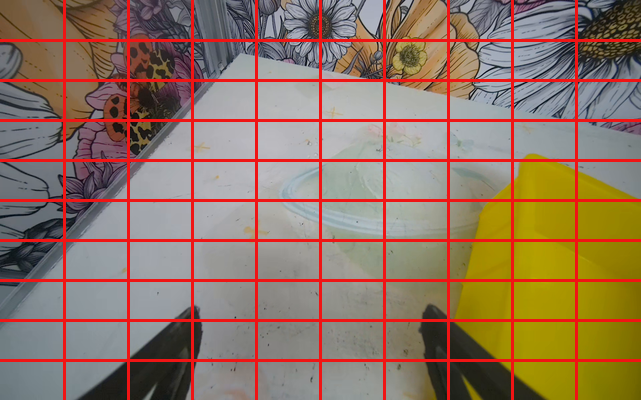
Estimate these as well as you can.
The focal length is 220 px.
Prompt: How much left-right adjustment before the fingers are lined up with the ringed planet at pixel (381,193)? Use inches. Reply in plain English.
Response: With respect to the gripper tips, the lateral displacement of the ringed planet at pixel (381,193) is 3.3 inches right.

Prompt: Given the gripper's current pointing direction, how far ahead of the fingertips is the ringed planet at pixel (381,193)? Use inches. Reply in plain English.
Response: Moving straight along its axis, the tool tip reaches the level of the ringed planet at pixel (381,193) after 7.1 inches.

